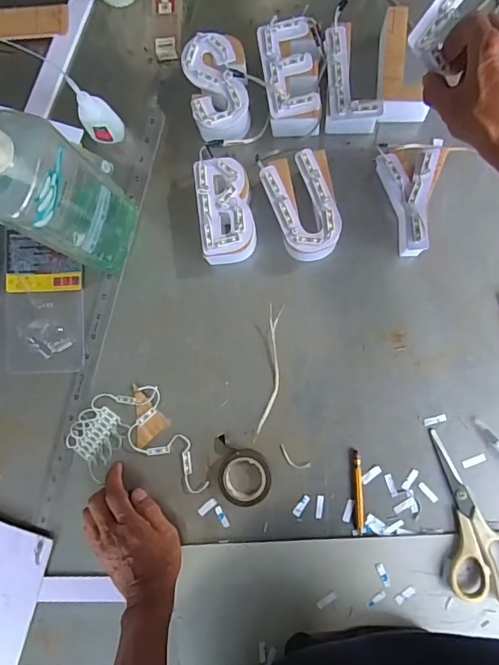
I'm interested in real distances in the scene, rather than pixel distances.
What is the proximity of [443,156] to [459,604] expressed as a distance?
486 mm

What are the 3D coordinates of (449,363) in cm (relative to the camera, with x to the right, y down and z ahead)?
(22.8, 3.6, 53.2)

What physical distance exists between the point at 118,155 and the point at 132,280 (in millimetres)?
174

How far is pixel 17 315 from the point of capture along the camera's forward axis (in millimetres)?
573

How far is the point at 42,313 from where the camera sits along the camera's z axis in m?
0.576

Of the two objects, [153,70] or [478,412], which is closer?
[478,412]

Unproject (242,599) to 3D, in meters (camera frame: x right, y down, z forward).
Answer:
(-0.009, 0.310, 0.540)

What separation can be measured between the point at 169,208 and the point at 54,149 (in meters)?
0.200

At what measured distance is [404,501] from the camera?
0.522 m

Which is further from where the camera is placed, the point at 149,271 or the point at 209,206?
the point at 149,271

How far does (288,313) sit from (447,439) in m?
0.228

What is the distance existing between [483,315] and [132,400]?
0.421m

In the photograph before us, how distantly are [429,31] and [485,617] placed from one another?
0.594m

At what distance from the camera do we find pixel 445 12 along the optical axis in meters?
0.423

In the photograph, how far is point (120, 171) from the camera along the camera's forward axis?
0.620 m

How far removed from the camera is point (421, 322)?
0.540 meters

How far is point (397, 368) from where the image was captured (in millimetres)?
534

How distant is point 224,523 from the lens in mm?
541

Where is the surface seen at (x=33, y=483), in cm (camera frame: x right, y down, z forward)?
(-26.1, 18.2, 56.2)

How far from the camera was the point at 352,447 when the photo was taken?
0.532 meters

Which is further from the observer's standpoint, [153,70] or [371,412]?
[153,70]
